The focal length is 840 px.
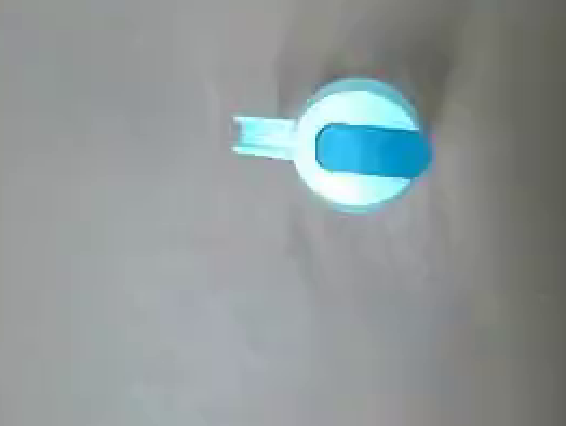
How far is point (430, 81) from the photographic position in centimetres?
57.6

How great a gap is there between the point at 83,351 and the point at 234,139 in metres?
0.192

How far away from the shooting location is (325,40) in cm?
58.1

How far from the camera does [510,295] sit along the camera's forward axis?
0.586m

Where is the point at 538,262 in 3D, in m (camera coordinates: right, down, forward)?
(0.181, 0.035, 0.581)

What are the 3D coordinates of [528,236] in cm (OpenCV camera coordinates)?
(17.2, 1.7, 58.0)

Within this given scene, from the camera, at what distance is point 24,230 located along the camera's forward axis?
2.020 feet

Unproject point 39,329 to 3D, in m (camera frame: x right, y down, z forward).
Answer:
(-0.178, 0.087, 0.623)

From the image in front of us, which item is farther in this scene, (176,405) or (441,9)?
(176,405)

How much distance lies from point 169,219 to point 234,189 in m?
0.051

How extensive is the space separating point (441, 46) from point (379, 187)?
21.1cm

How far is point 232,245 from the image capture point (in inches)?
23.70

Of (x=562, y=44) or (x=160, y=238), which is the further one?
(x=160, y=238)

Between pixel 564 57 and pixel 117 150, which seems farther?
pixel 117 150

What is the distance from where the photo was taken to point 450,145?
0.579 metres

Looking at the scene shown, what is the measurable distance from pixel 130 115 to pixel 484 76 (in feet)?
0.803

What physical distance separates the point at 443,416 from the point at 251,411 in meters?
0.142

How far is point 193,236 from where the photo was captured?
0.604 metres

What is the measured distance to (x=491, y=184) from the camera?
1.900 feet

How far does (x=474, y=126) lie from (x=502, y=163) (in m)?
0.032

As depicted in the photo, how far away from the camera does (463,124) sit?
0.577m
